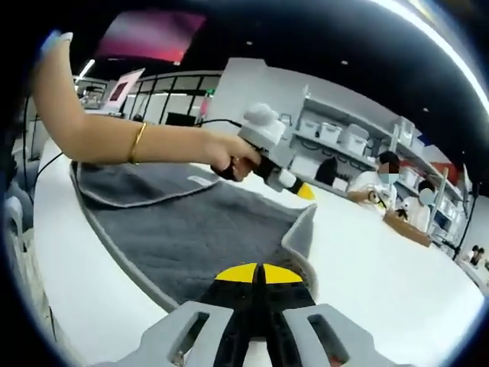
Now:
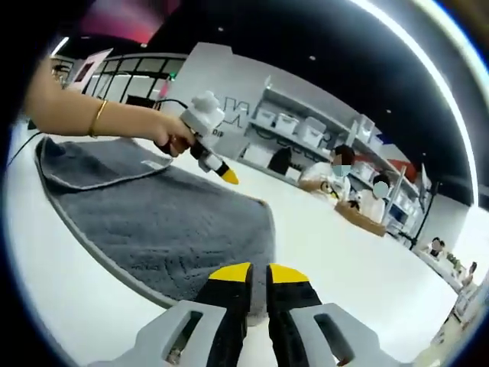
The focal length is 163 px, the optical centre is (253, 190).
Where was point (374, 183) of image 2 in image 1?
[420, 189]
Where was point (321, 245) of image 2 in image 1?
[370, 262]
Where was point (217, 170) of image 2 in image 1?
moved
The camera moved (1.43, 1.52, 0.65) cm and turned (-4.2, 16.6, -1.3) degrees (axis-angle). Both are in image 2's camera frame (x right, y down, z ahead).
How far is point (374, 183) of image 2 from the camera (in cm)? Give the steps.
Same point in image 1: (420, 189)
Lens distortion: too large to triangulate
Estimated depth ≈ 157.3 cm
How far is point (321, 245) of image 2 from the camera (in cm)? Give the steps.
Same point in image 1: (370, 262)
Lens distortion: too large to triangulate
Estimated depth ≈ 31.9 cm
